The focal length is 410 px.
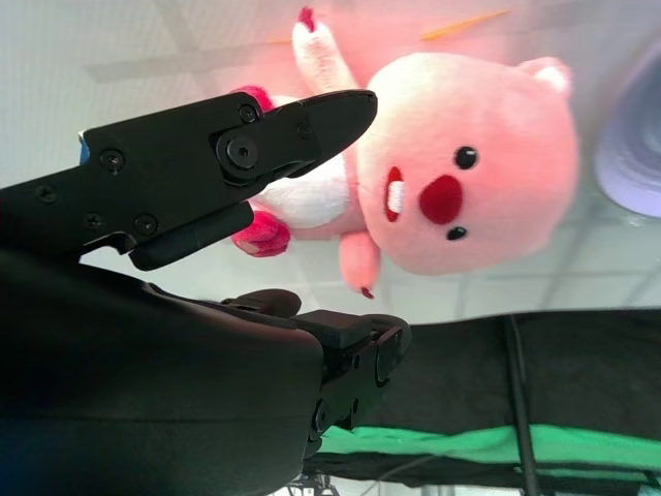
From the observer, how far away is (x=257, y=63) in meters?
0.23

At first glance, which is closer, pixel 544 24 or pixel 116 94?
pixel 544 24

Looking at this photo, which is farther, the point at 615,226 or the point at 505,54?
the point at 615,226

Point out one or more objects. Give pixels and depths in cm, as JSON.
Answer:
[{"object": "doll", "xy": [485, 176], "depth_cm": 20.0}]

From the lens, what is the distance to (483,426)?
2.212 ft

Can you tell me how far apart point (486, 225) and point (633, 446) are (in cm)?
73.3

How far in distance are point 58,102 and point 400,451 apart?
0.73m

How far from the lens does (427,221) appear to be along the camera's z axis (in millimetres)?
218

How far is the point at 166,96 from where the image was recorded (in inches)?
9.91

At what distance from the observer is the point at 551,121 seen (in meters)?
0.19

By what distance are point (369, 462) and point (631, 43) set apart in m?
0.80

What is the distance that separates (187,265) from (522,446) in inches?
23.82

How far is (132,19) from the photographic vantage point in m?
0.21

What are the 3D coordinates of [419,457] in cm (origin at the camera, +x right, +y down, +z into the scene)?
(16.3, 38.9, 76.4)

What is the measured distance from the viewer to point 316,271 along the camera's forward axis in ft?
1.40

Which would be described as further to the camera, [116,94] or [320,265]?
[320,265]

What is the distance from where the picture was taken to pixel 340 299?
1.570ft

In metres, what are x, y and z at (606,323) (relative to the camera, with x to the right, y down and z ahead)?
(0.510, 0.136, 0.751)
